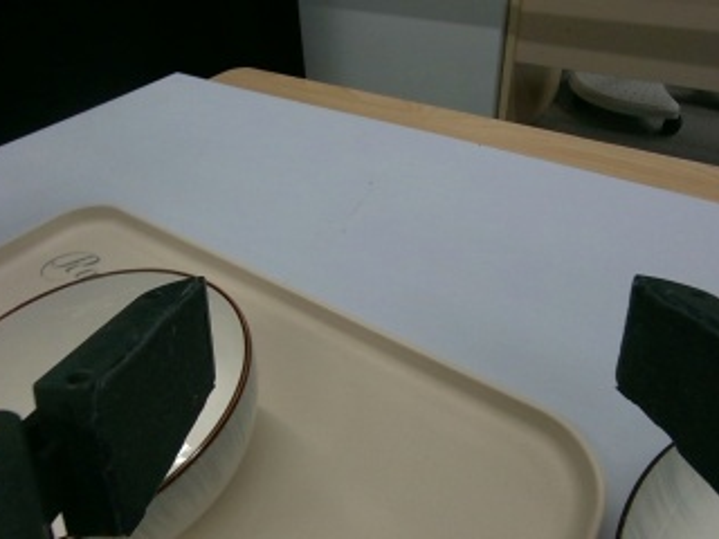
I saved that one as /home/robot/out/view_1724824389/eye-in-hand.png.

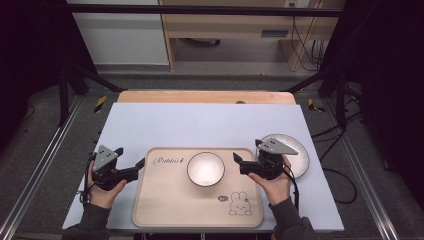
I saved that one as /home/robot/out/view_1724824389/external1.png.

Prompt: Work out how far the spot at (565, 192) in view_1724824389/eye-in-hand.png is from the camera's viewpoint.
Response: 13.8 inches

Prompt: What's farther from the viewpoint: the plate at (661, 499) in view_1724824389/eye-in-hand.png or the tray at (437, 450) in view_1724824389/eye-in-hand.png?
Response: the tray

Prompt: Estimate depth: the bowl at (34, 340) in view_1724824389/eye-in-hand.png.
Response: 7.6 inches

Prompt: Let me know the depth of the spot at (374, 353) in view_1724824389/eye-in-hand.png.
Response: 9.7 inches

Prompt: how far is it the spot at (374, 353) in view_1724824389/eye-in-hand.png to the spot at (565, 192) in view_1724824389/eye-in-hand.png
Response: 7.9 inches

